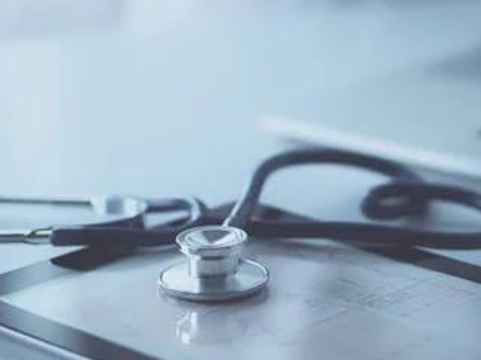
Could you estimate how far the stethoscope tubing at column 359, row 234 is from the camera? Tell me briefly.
About 935 mm.

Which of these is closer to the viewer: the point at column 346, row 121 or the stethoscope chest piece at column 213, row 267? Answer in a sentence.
The stethoscope chest piece at column 213, row 267 is closer.

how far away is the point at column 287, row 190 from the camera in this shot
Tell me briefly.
Maybe 1083 mm.

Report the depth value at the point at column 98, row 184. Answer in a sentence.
I'd say 1099 mm.

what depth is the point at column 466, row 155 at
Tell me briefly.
About 1094 mm from the camera.

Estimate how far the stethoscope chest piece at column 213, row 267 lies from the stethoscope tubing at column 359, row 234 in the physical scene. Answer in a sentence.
That's roughly 83 mm.

